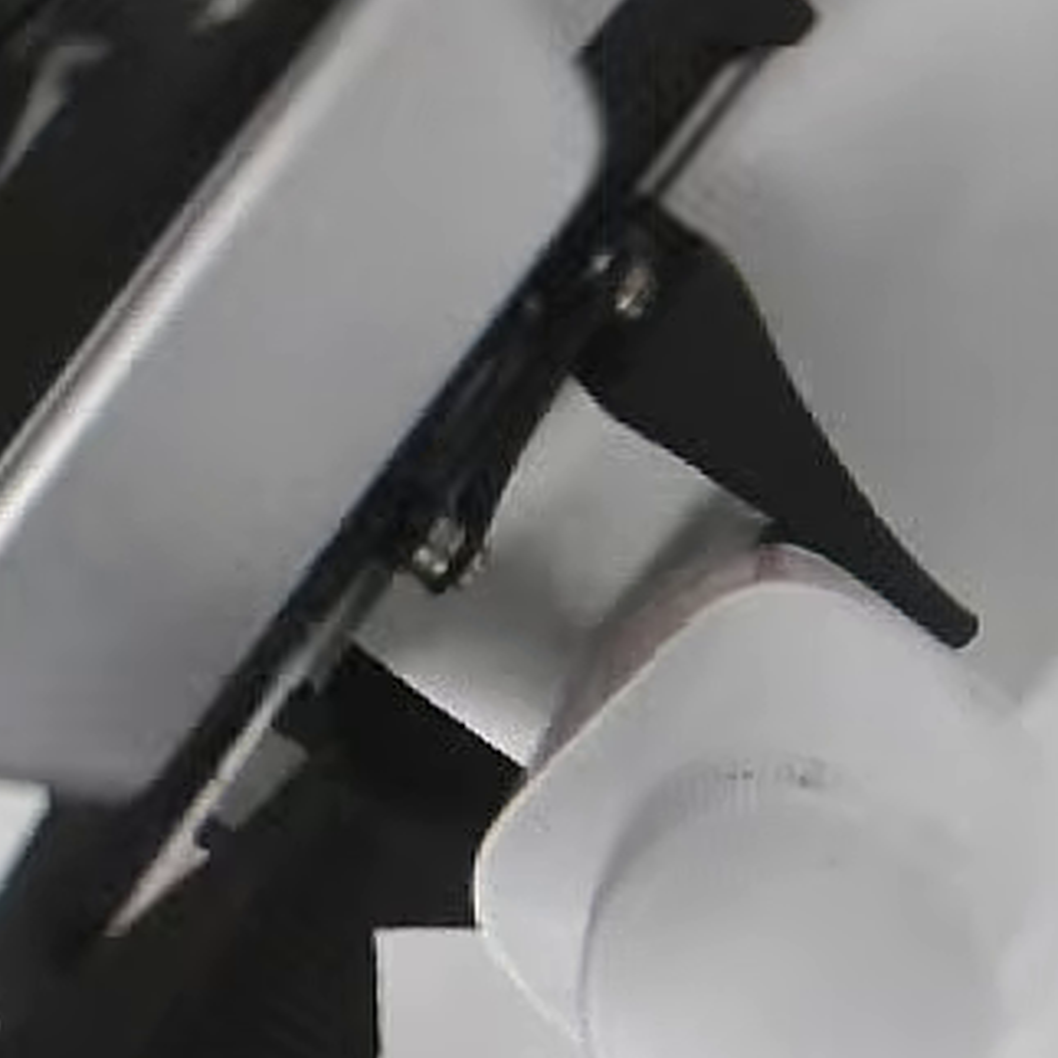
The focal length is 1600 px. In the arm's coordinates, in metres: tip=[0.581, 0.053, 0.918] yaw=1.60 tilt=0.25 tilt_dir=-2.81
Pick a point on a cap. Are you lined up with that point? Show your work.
Cap: pixel (777, 1000)
Where the gripper would land: (763, 816)
Error right in the picture ≈ 0.002 m
Error up in the picture ≈ -0.015 m
Picture right, in the arm's axes = (cos(yaw), sin(yaw)) = (cos(1.60), sin(1.60)) = (-0.029, 1.000)
Picture up, in the arm's axes = (-sin(yaw), cos(yaw)) = (-1.000, -0.029)
Move = error right · picture right + error up · picture up = 0.002 · (-0.029, 1.000) + (-0.015) · (-1.000, -0.029) = (0.015, 0.002) m
New position = tip + move = (0.581, 0.053) + (0.015, 0.002) = (0.596, 0.055) m
Distance to move = √(0.015² + 0.002²) = 0.015 m
Lined up (within 0.02 m)? 0.015 < 0.02, so yes
